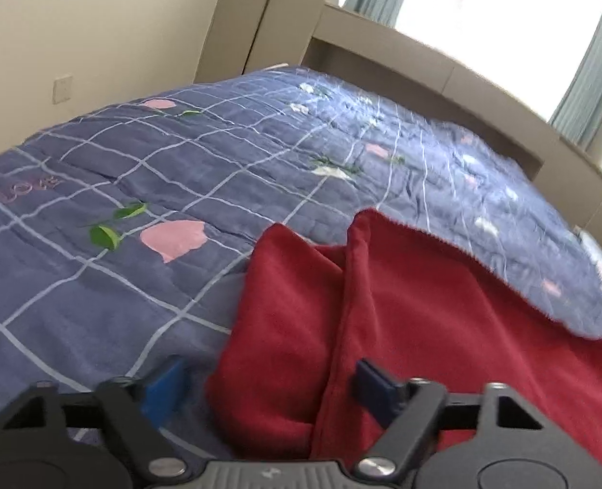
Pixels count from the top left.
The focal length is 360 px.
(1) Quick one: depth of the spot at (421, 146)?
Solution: 0.801m
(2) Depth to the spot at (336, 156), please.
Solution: 0.473m
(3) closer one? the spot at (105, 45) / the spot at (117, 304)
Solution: the spot at (117, 304)
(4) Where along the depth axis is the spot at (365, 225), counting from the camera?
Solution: 0.277m
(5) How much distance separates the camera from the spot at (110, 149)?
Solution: 0.287m
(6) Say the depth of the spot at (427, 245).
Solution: 0.281m
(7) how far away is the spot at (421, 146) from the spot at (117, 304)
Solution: 0.788m
